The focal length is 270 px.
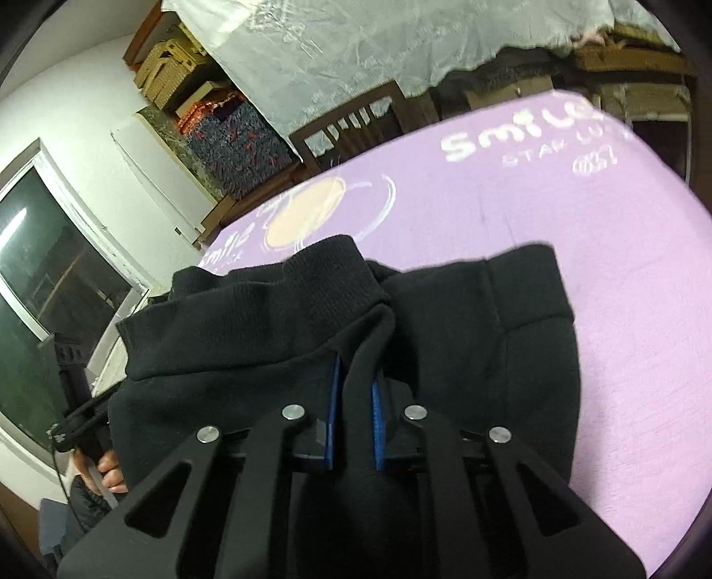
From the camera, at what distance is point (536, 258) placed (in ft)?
0.427

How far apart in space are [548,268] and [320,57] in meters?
0.966

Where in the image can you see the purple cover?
[601,223]

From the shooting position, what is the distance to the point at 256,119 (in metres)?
1.051

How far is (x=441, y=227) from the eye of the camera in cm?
23.3

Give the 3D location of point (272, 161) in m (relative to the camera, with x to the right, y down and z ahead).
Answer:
(-0.405, -0.653, 1.223)

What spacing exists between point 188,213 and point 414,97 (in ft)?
3.992

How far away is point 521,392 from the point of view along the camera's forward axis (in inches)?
3.95

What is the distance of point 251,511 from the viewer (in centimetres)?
4.1

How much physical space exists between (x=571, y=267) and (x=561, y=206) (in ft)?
0.221

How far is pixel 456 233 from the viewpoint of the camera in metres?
0.218

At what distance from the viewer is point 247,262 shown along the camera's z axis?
431 millimetres

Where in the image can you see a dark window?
(45,267)

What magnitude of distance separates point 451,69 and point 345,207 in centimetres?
75.0

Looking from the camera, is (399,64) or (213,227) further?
(213,227)

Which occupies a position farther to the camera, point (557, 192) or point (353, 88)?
point (353, 88)

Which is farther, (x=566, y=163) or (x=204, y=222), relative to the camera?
(x=204, y=222)

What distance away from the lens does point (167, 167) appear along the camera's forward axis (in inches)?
43.85

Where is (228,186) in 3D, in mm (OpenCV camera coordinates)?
(-719, -611, 1391)
